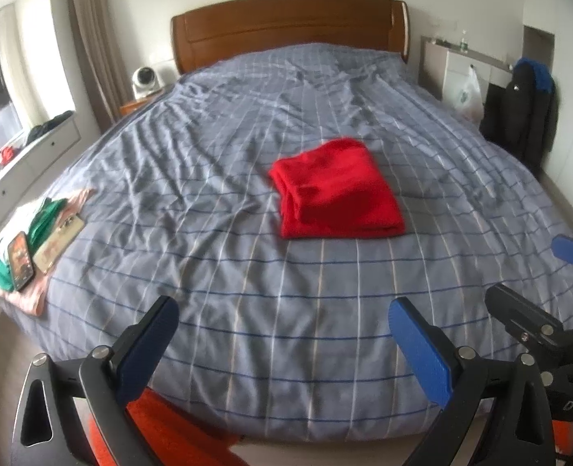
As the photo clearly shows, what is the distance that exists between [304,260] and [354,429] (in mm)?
226

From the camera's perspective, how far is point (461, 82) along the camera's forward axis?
1148 mm

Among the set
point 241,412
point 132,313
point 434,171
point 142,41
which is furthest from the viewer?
point 142,41

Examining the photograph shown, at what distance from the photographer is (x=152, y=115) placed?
0.848 metres

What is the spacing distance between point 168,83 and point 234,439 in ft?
7.914

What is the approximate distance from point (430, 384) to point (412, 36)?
85.74 inches

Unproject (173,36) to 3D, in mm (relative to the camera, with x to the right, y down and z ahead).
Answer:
(-867, -1506, 1347)

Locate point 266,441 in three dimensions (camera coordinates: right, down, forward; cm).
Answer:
(-2.3, 25.2, 22.7)

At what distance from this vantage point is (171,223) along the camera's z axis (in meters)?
0.397

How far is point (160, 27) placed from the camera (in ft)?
4.522

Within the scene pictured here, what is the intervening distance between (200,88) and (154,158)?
788 mm

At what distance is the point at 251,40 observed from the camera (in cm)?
139.5

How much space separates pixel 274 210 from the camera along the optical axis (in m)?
0.402

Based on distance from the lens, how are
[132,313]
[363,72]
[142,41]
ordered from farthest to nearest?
1. [142,41]
2. [363,72]
3. [132,313]

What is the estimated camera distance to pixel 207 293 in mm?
304

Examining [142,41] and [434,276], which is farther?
[142,41]

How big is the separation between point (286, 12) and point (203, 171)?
1.584 m

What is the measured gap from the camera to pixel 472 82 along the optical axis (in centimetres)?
110.0

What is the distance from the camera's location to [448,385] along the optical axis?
2.10 inches

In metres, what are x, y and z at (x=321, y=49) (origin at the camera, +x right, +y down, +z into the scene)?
(0.217, -1.091, 1.205)

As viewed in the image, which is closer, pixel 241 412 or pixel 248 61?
pixel 241 412

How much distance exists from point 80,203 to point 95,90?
192.2 centimetres

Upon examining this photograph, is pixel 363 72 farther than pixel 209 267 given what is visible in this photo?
Yes
